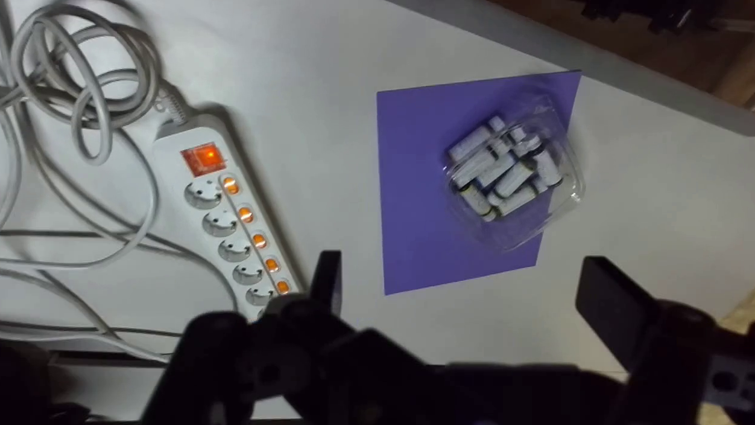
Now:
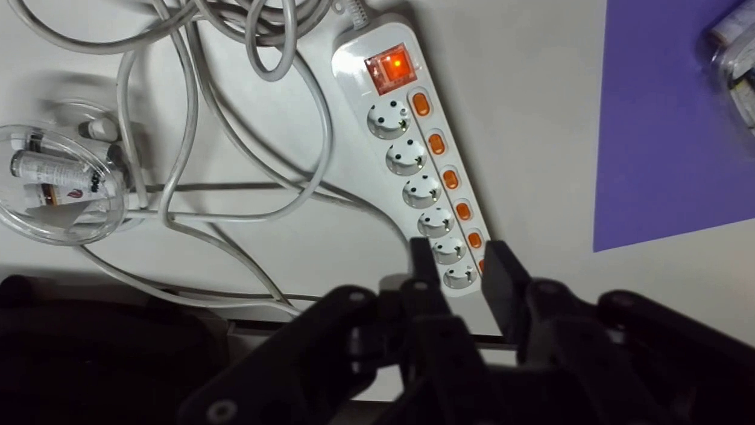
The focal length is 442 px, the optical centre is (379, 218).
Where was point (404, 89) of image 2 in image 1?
[216, 173]
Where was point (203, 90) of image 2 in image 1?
[28, 155]
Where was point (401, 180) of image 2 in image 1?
[217, 239]
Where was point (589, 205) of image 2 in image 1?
[378, 260]
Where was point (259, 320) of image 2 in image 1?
[84, 350]
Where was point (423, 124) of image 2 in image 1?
[234, 199]
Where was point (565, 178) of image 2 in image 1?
[358, 240]
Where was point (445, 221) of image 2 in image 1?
[259, 271]
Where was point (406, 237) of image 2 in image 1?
[229, 282]
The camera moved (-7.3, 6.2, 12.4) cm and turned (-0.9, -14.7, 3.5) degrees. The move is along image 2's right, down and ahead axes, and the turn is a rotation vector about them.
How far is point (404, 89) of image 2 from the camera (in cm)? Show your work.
Same point in image 1: (216, 173)
Lens distortion: small
Without the rotation = (216, 173) rotated by (0.9, 14.7, -3.5) degrees = (333, 175)
Disparity in y = 175 - 89 = 86 px
Pixels from centre = 175 - 218 = -43 px
Depth = (focal length * move down - pixels from centre * move ahead) / disparity = (442 * 6.2 - (-43) * 12.4) / 86 = (2740.4 - (-533.2)) / 86 = 3273.6 / 86 = 38.1 cm
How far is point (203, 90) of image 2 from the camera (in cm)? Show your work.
Same point in image 1: (28, 155)
Lens distortion: small
Without the rotation = (28, 155) rotated by (0.9, 14.7, -3.5) degrees = (181, 173)
Disparity in y = 173 - 90 = 83 px
Pixels from centre = 173 - 218 = -45 px
Depth = (focal length * move down - pixels from centre * move ahead) / disparity = (442 * 6.2 - (-45) * 12.4) / 83 = (2740.4 - (-558)) / 83 = 3298.4 / 83 = 39.7 cm
